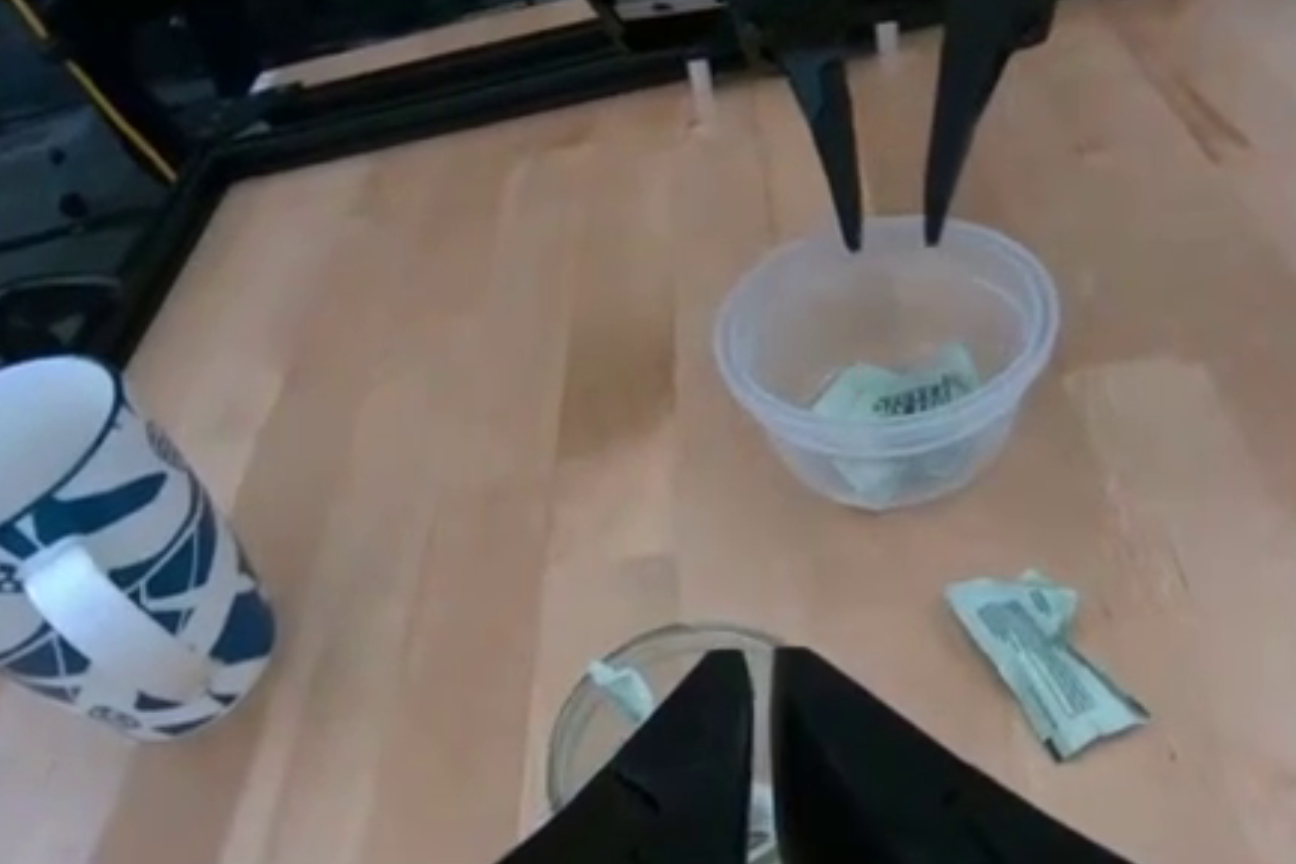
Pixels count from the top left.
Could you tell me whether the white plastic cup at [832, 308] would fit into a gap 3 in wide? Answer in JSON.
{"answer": false}
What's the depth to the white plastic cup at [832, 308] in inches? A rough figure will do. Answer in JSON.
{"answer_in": 14}
